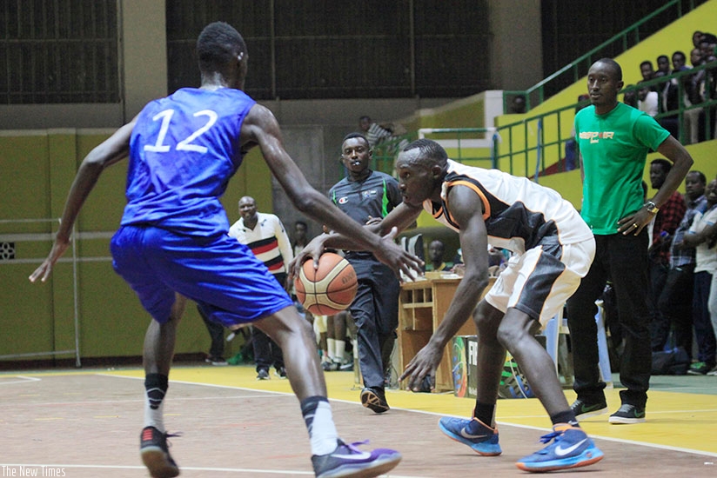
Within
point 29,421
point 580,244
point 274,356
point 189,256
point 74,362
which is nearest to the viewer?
point 189,256

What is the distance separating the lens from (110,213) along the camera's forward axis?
22.0m

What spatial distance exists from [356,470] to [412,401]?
5412mm

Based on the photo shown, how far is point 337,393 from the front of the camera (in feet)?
36.2

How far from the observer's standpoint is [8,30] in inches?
915

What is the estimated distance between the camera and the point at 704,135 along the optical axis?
45.0 ft

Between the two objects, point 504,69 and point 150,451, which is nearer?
point 150,451

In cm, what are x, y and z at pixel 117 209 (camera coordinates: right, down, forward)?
(-474, -57, 2205)

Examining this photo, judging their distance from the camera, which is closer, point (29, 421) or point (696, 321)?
point (29, 421)

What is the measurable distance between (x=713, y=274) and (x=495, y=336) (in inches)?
261

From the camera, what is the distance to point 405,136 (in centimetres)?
2045

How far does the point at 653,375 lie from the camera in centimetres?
1238

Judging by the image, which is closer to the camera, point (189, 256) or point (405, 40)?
point (189, 256)

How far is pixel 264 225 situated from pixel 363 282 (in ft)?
15.7

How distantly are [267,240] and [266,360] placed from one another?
1467 mm

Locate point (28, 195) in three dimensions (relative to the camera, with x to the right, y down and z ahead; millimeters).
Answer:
(-6420, -854, 21750)

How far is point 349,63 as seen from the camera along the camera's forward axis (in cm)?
2417

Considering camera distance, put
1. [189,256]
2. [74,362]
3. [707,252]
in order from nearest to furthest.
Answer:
1. [189,256]
2. [707,252]
3. [74,362]

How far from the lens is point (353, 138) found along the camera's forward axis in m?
9.32

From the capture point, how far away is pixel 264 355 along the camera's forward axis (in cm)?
1371

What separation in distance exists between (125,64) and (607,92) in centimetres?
1725

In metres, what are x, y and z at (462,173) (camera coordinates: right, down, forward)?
(0.53, -0.34, 5.73)

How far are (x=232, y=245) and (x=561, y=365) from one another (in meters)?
6.50
